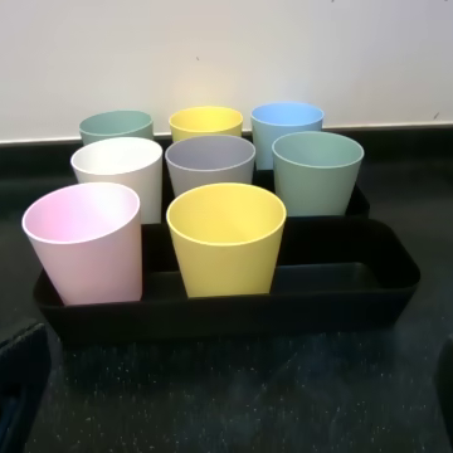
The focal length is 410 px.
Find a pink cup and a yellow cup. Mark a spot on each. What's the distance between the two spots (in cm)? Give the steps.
Pink cup: pixel (83, 219), depth ≈ 30.0 cm
Yellow cup: pixel (225, 218), depth ≈ 29.3 cm
Gap across the image ≈ 10.5 cm
Depth gap = 30.0 - 29.3 = 0.7 cm
Total distance = sqrt(gap across the image^2 + depth gap^2) = sqrt(10.5^2 + 0.7^2) = 10.5 cm
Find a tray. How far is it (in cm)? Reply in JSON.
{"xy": [351, 278], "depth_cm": 33.6}
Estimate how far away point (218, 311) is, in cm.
27.1
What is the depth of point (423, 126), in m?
0.49
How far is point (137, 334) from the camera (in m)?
0.28
